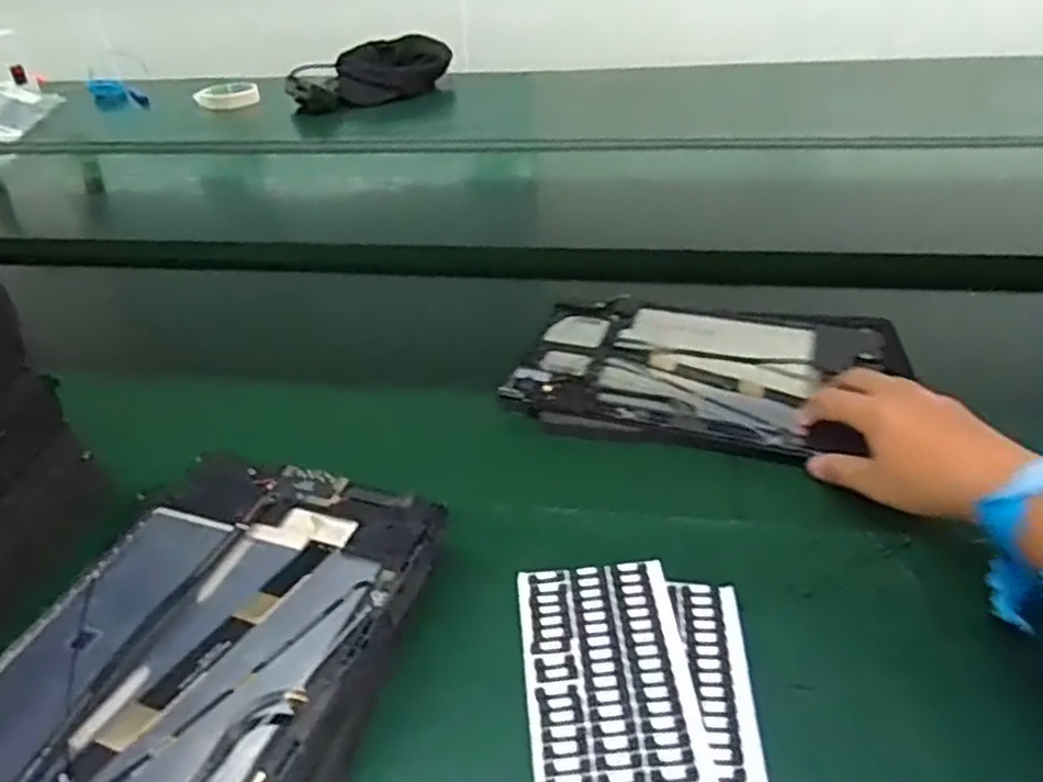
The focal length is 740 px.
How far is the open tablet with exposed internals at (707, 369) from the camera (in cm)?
51.3
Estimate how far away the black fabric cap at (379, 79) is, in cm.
117.4
